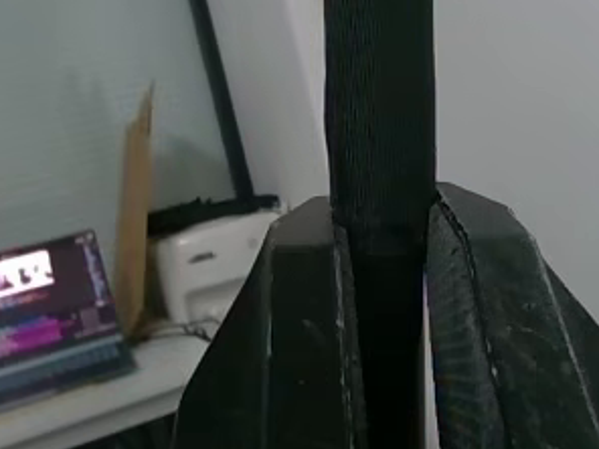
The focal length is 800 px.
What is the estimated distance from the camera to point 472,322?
2.78 inches

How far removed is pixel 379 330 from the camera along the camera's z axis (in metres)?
0.094

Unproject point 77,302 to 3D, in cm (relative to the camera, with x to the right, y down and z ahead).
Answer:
(-36.7, 12.7, 134.3)

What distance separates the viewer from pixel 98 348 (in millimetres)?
1313

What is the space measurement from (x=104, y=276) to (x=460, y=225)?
1.330 meters

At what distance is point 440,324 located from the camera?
0.273 ft

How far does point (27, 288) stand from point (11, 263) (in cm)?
4.9

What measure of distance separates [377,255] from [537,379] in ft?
0.103

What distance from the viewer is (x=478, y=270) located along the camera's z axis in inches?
3.01

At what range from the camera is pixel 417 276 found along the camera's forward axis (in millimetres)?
93

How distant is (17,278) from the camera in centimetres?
132.5

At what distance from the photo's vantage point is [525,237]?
0.082 metres

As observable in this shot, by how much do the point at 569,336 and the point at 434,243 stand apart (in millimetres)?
24

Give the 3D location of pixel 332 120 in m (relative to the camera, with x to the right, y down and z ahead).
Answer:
(0.004, -0.013, 0.095)

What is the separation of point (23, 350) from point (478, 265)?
1317 millimetres

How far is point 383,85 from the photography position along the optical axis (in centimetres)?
9.1

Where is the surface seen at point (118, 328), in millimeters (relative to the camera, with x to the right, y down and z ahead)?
(-300, 171, 1348)
